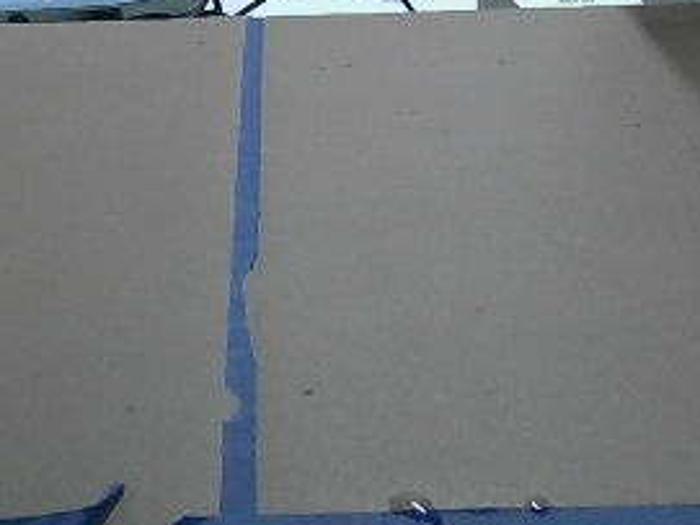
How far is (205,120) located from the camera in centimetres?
54.5

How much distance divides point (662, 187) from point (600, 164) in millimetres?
28

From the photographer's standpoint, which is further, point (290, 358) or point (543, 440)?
point (290, 358)

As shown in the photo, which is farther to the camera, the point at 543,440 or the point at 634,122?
the point at 634,122

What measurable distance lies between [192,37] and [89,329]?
275mm

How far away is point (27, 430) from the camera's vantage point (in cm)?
35.7

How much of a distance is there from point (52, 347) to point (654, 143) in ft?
0.909

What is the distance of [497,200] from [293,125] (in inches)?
4.29

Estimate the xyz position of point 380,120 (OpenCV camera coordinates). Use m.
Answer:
(0.014, -0.065, 0.546)

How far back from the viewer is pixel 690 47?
619 mm

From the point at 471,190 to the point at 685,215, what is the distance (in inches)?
3.24

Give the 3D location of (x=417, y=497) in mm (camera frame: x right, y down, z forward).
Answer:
(18, 64, 336)

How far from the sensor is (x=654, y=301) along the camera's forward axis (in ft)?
1.382

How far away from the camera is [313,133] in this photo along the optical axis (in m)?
0.535

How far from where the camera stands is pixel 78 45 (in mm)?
626

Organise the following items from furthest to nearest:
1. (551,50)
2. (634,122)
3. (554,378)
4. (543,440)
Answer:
(551,50) → (634,122) → (554,378) → (543,440)

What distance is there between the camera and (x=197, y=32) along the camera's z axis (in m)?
0.644

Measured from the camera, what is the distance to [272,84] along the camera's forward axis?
581 millimetres

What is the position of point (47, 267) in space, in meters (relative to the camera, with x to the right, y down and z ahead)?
(-0.112, 0.002, 0.436)

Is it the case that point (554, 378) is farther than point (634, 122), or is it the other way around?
point (634, 122)

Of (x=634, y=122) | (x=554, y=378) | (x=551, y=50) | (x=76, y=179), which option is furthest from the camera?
(x=551, y=50)

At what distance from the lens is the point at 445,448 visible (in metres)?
0.354

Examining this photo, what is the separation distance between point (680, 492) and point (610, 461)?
2.0cm
